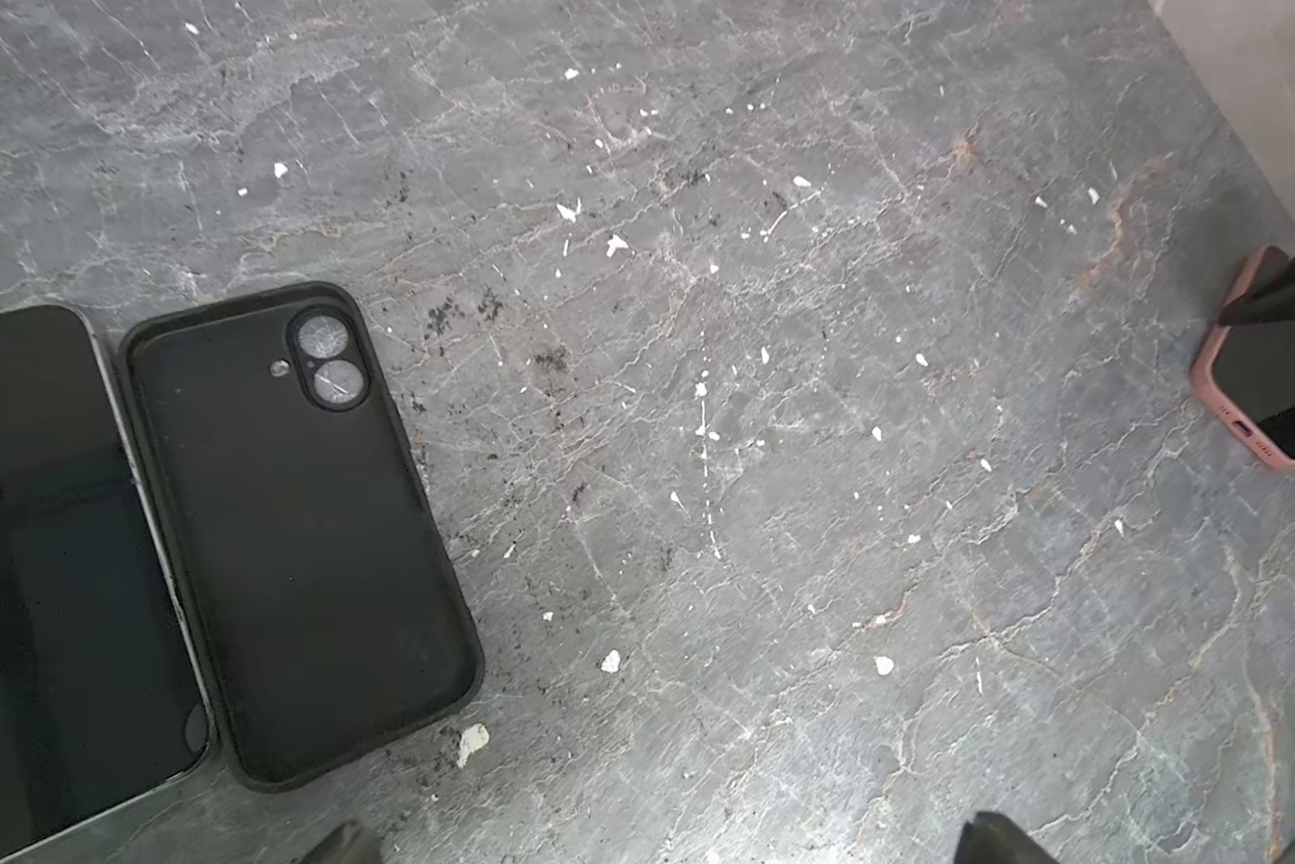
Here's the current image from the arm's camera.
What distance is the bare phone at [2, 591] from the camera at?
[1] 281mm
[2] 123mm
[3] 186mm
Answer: 3
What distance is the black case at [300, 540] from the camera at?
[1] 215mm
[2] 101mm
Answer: 1
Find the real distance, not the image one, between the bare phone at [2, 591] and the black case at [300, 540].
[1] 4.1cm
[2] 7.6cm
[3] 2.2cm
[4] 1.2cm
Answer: 2
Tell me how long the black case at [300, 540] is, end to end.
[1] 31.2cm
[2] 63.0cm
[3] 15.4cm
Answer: 3
